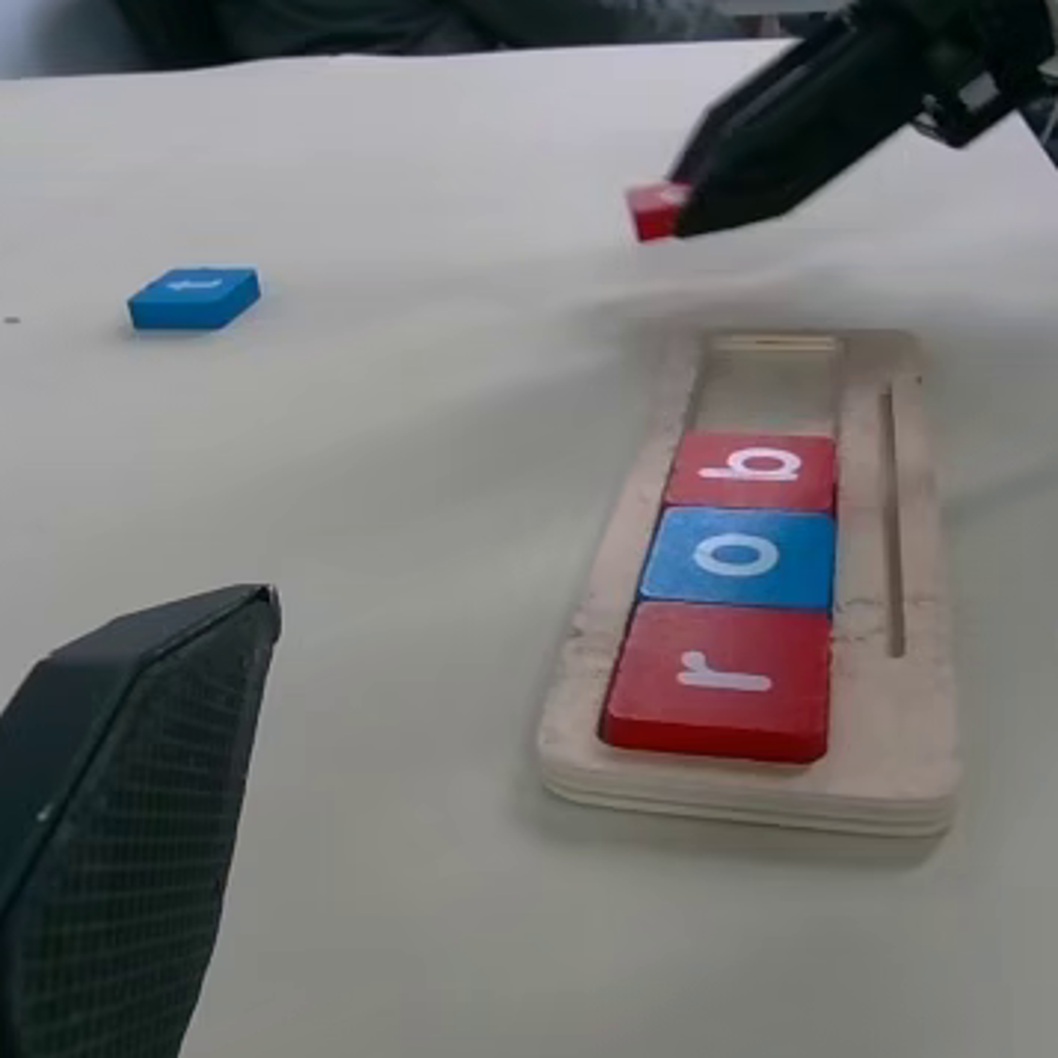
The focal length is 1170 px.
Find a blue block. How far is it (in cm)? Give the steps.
Location: (718, 555)
Edges: (652, 551), (833, 563)
Apparent size = √((833 - 652)² + (563 - 551)²) = 181 px
Actual size ≈ 3.0 cm
Depth = focal length · actual size / apparent size = 1170 · 3.0 / 181 = 19.4 cm
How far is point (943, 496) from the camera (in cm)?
22.5
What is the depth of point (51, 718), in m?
0.069
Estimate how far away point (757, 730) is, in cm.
15.6
